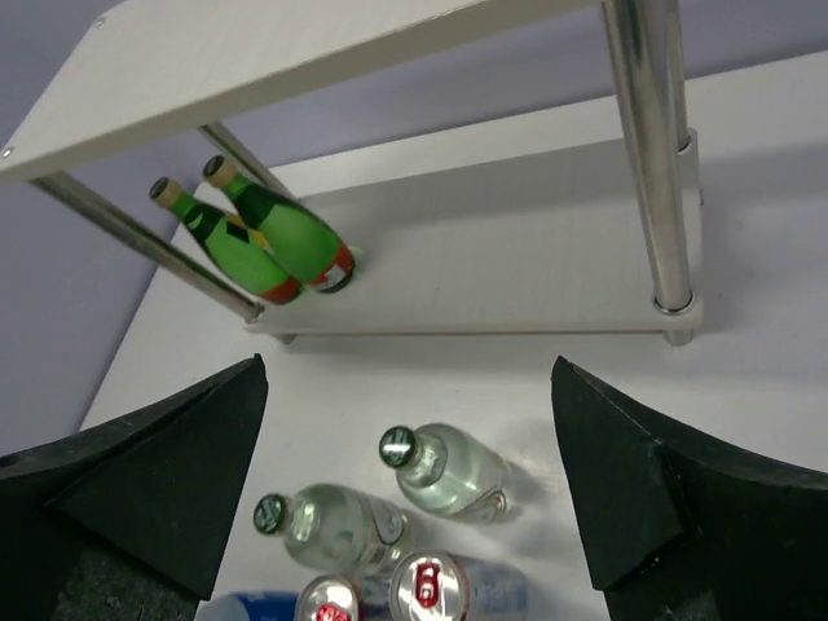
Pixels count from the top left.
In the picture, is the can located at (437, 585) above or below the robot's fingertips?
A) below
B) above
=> A
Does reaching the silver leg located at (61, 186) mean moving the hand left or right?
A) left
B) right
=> A
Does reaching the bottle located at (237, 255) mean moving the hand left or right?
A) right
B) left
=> B
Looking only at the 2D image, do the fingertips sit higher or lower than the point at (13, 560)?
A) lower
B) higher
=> B
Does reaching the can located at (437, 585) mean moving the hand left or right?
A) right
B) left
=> A
